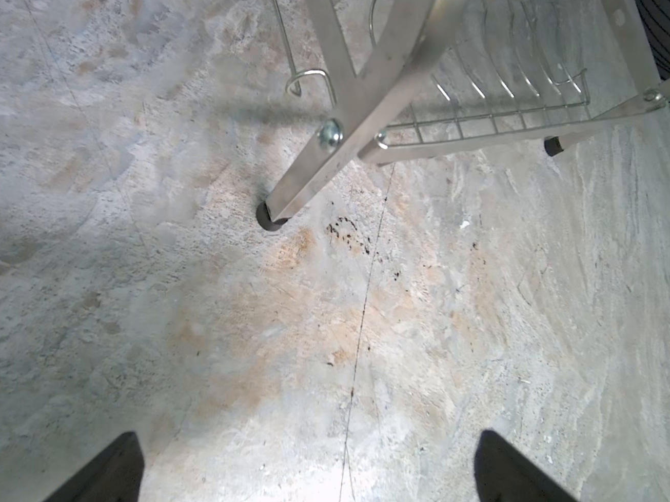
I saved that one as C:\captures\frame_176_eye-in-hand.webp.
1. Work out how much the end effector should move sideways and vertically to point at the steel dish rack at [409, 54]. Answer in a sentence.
For a straight-on approach to the steel dish rack at [409, 54], shift the end effector 2 cm to the right and 9 cm up.
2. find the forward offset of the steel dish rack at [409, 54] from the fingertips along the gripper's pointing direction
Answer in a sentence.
The approach depth from the fingertips to the steel dish rack at [409, 54] is about 3 cm.
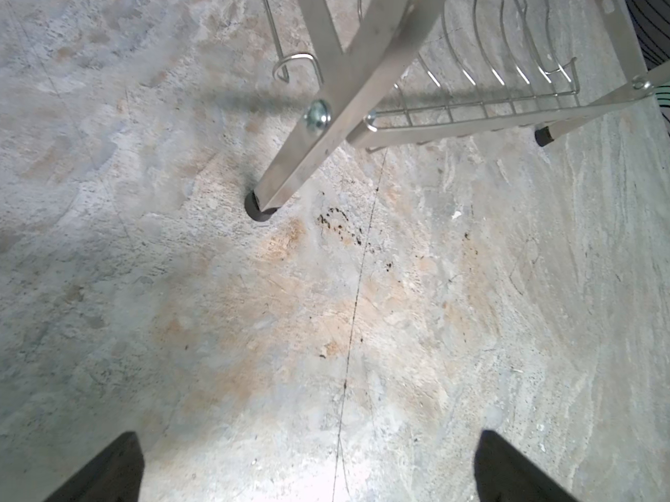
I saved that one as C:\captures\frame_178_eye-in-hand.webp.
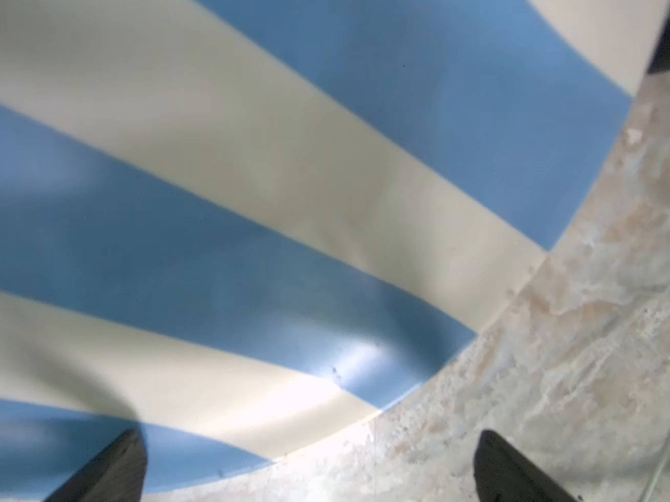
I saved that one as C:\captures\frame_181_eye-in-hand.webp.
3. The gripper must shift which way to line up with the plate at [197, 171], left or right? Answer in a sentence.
To bring the tool in line with the plate at [197, 171], nudge it left.
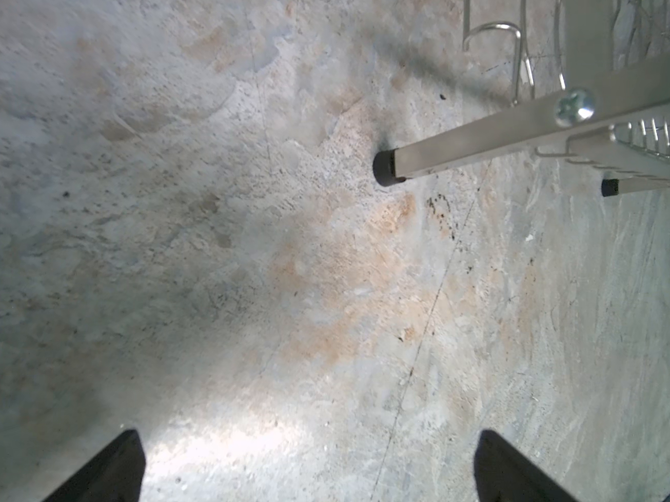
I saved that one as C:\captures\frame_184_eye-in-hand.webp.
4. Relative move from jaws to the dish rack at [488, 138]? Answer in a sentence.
To bring the fingertips to the dish rack at [488, 138], the gripper must move 6 cm to the right, 7 cm up and 6 cm forward.
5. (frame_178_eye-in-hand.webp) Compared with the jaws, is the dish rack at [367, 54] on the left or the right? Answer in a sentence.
To grasp the dish rack at [367, 54], the jaws have to slide right.
